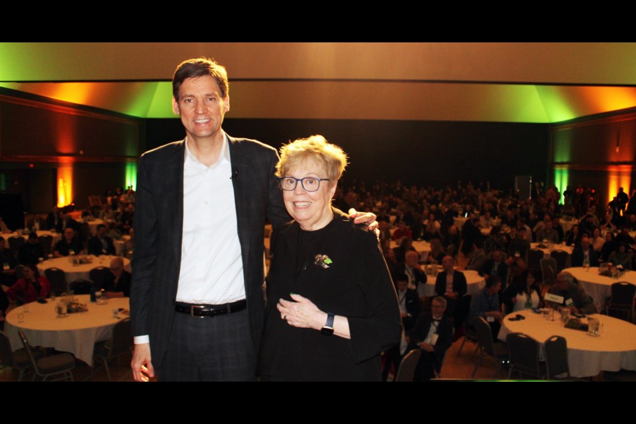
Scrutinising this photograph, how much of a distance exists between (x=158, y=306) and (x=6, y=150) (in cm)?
1579

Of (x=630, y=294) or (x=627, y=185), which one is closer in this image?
(x=630, y=294)

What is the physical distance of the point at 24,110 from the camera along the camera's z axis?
52.2 feet

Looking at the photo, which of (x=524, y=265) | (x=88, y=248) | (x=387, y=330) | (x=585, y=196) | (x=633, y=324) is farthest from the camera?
(x=585, y=196)

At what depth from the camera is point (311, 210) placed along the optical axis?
174cm

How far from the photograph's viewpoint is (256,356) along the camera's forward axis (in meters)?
1.94

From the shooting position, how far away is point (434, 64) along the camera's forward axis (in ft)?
28.6

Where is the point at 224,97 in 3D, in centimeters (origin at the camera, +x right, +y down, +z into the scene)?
(-33, -41, 191)

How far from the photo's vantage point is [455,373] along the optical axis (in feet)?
21.1

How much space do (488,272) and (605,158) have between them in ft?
42.4

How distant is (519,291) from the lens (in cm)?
688

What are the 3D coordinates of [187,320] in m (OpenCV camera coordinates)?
(-0.46, 0.39, 1.92)

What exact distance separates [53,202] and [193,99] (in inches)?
700

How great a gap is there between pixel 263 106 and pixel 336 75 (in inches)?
545

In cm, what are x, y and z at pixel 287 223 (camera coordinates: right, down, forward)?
(-11, 4, 191)

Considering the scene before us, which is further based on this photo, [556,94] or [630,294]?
[556,94]

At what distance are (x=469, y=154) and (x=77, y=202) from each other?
1593 centimetres

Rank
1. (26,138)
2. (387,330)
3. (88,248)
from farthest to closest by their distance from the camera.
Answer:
1. (26,138)
2. (88,248)
3. (387,330)

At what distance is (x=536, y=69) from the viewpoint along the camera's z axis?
29.0 ft

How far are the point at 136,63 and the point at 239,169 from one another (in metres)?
8.24

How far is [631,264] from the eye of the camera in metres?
9.06

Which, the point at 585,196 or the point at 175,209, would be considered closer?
the point at 175,209

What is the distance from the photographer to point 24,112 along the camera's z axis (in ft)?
52.2
